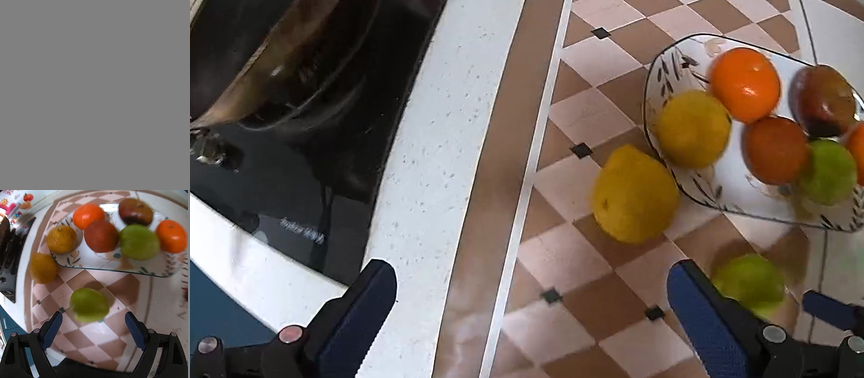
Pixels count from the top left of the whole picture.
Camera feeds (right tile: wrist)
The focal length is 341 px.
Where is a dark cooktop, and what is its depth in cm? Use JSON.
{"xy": [334, 120], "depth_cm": 31.6}
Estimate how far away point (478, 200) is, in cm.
27.9
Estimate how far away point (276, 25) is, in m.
0.17
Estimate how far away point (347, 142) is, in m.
0.31
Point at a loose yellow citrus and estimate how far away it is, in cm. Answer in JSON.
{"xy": [633, 194], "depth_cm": 20.6}
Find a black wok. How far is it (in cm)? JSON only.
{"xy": [266, 9], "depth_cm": 30.5}
